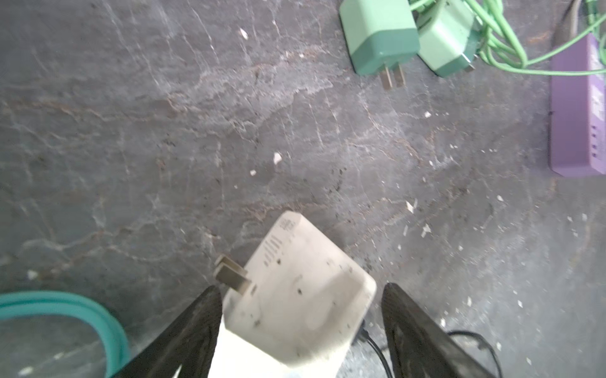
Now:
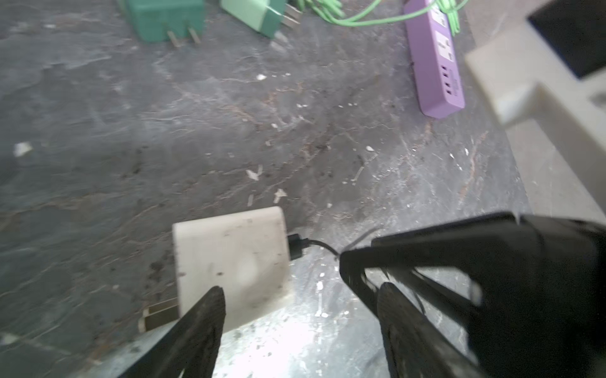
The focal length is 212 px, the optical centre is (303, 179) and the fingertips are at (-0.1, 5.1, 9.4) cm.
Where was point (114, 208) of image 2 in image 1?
[321, 217]
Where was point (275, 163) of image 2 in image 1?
[427, 199]
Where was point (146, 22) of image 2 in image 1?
[375, 63]
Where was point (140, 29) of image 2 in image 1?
[364, 66]
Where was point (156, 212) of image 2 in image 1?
[345, 226]
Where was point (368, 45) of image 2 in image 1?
[514, 89]
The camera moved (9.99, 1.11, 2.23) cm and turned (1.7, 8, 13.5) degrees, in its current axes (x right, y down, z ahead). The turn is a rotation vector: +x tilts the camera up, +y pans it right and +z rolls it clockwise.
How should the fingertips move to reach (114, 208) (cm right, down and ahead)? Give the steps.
Same point in image 1: (321, 217)
Lens distortion: small
Corrected for the turn = (321, 217) rotated by (-1.7, -8, -13.5) degrees = (301, 221)
Disparity in x = 301 - 114 = 187 px
Pixels from centre = 301 - 303 = -2 px
Depth = (focal length * move right - pixels from centre * move ahead) / disparity = (212 * 9.99 - (-2) * 2.23) / 187 = (2117.88 - (-4.46)) / 187 = 2122.34 / 187 = 11.3 cm
Right of the camera = (x - centre x) * depth / focal length = (114 - 303) * 11.3 / 212 = -10.1 cm
Down from the camera = (y - centre y) * depth / focal length = (208 - 179) * 11.3 / 212 = 1.5 cm
Offset = (right, down, depth) - fingertips = (-10.1, 1.5, 11.3) - (-0.1, 5.1, 9.4) = (-10.0, -3.6, 1.9) cm
Between the fingers? no
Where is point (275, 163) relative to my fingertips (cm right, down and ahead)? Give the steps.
Same point in image 1: (427, 199)
Lens distortion: small
Corrected for the turn = (427, 199) rotated by (-1.7, -8, -13.5) degrees = (392, 179)
Disparity in x = 392 - 275 = 117 px
Pixels from centre = 392 - 303 = 89 px
Depth = (focal length * move right - pixels from centre * move ahead) / disparity = (212 * 9.99 - 89 * 2.23) / 117 = (2117.88 - 198.47) / 117 = 1919.41 / 117 = 16.4 cm
Right of the camera = (x - centre x) * depth / focal length = (275 - 303) * 16.4 / 212 = -2.2 cm
Down from the camera = (y - centre y) * depth / focal length = (163 - 179) * 16.4 / 212 = -1.2 cm
Offset = (right, down, depth) - fingertips = (-2.2, -1.2, 16.4) - (-0.1, 5.1, 9.4) = (-2.1, -6.3, 7.0) cm
Between the fingers? no
